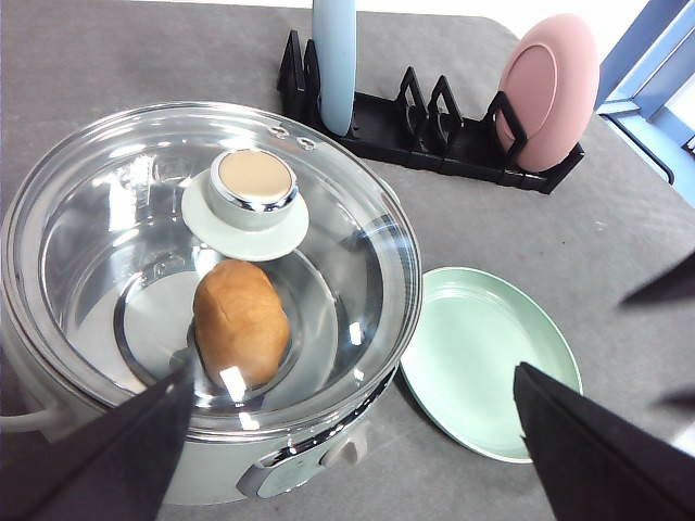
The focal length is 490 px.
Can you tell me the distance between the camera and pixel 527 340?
1.790ft

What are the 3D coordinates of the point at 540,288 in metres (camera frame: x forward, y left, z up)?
(0.608, -0.220, -0.035)

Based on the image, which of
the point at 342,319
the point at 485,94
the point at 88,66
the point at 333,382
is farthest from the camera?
the point at 485,94

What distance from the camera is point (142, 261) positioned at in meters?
0.38

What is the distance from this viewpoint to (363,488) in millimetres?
386

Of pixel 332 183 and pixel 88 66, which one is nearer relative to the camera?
pixel 332 183

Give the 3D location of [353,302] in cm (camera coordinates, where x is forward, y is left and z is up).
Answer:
(40.0, 0.7, -3.5)

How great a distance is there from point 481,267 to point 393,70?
400 mm

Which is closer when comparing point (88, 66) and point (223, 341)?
point (223, 341)

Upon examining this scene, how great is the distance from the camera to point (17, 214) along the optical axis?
0.886 ft

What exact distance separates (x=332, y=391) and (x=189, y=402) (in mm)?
170

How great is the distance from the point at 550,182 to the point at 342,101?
14.07 inches

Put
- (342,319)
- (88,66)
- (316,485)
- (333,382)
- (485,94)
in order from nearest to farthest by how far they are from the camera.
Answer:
(333,382)
(316,485)
(342,319)
(88,66)
(485,94)

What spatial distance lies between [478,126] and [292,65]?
1.020 feet

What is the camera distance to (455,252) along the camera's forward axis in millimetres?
593

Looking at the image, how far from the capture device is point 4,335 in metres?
0.24

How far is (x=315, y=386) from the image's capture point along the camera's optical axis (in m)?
0.38

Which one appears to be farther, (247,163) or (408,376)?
(408,376)

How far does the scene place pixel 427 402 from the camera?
1.478ft

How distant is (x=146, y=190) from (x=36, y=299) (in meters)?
0.13

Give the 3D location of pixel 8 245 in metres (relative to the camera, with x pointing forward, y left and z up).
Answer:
(0.257, 0.183, 0.007)

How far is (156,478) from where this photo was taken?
0.10m

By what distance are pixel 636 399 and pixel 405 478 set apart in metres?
0.31
